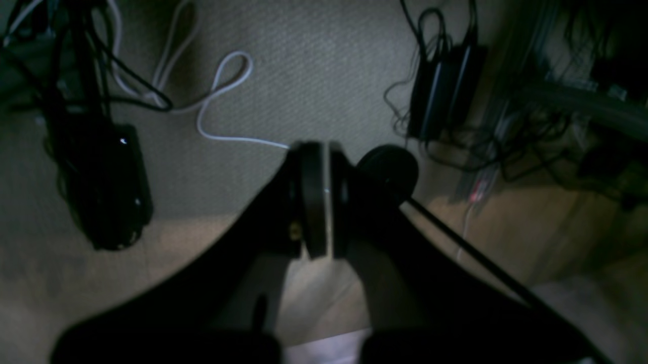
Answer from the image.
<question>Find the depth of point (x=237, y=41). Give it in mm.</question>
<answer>Point (x=237, y=41) sits about 311 mm away.</answer>
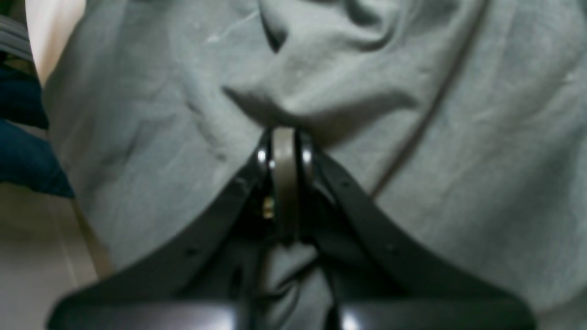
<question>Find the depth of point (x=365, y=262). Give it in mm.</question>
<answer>Point (x=365, y=262) sits about 60 mm away.</answer>
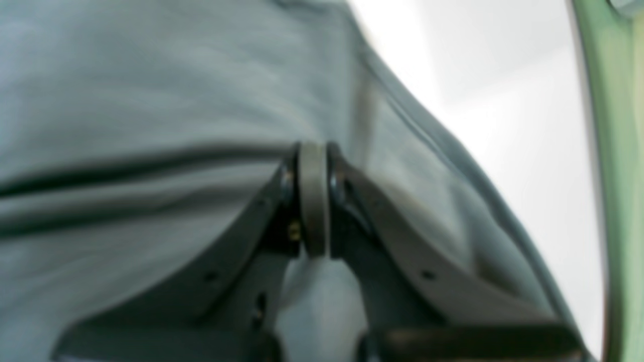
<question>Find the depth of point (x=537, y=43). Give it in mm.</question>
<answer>Point (x=537, y=43) sits about 173 mm away.</answer>
